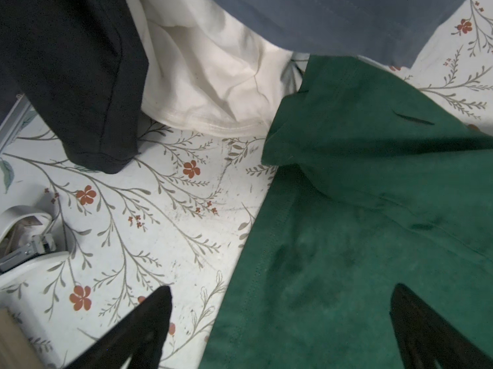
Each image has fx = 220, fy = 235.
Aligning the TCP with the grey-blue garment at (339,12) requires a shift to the right.
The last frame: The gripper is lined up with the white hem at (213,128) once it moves 5.1 cm to the left and 3.7 cm up.
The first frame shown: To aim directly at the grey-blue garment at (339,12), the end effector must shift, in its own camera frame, up.
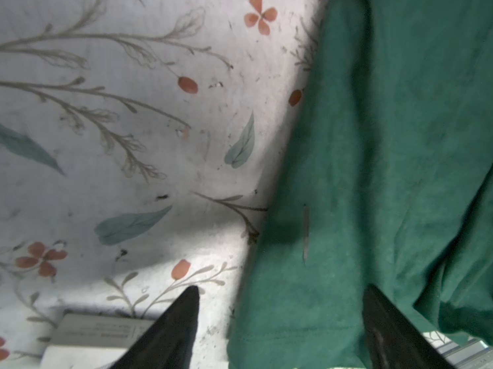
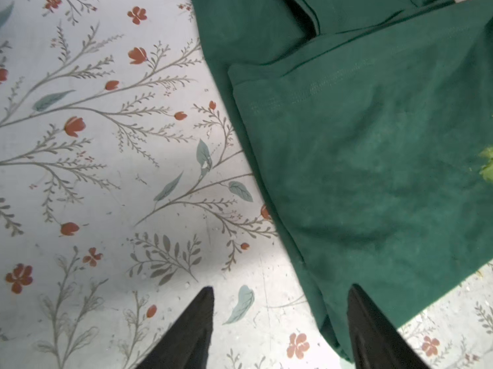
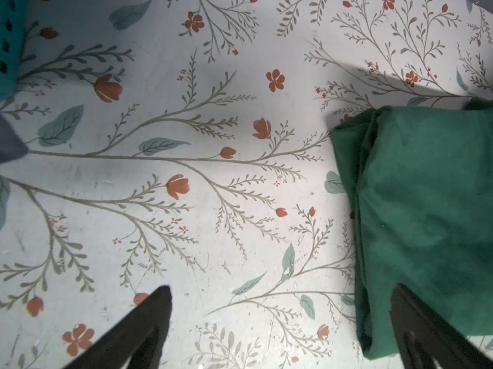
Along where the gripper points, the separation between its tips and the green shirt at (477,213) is 11.2 cm.
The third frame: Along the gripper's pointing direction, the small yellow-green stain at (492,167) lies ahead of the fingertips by 10.5 cm.
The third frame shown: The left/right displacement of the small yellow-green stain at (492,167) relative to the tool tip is 18.1 cm to the right.
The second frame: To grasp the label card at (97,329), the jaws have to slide left.
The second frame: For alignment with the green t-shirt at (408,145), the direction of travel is right.
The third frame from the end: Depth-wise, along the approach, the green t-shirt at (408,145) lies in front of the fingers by 5.8 cm.
